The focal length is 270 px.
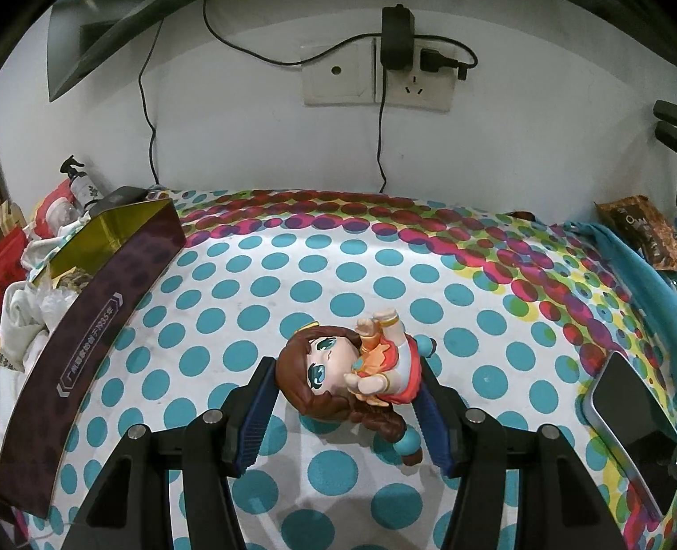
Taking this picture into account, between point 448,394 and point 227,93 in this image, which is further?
point 227,93

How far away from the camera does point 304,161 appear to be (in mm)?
335

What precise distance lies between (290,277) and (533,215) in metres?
0.32

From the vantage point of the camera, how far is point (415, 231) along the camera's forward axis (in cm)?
26.4

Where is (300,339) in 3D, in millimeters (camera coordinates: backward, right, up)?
(-114, -16, -27)

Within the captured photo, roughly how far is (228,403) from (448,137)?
1.057 ft

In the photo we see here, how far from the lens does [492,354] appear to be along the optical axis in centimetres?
15.2

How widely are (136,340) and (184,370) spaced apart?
0.06m

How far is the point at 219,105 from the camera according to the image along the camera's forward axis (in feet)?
0.98

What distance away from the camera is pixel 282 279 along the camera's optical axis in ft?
0.71

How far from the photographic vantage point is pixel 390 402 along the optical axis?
0.10 meters

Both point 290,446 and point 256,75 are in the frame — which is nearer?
point 290,446

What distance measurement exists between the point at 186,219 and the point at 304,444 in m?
0.32

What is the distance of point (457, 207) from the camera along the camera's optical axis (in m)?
0.31

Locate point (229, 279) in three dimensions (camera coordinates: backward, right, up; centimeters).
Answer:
(-22.0, -9.2, -0.3)

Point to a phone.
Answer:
[633, 431]

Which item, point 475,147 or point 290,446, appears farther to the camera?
point 475,147

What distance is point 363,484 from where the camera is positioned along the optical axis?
0.10 meters
